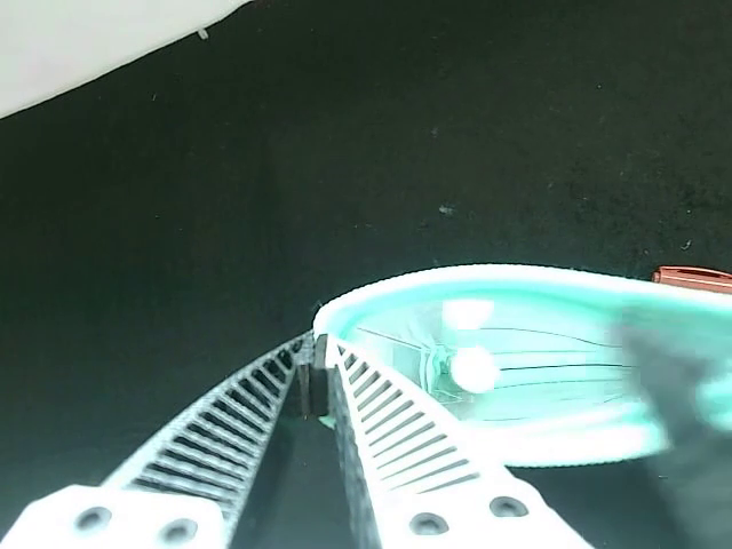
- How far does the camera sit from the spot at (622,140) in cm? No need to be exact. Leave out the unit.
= 28
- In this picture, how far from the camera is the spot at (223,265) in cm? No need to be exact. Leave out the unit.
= 34
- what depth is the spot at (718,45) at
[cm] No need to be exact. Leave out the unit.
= 28
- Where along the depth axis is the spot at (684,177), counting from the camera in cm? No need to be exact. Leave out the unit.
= 28
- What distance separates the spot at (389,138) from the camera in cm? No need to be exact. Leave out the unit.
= 31
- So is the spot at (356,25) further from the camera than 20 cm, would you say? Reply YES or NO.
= YES
